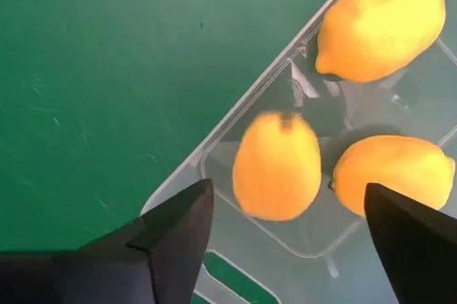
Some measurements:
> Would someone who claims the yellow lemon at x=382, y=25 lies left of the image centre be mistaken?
Yes
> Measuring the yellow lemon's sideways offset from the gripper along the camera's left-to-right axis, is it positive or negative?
Positive
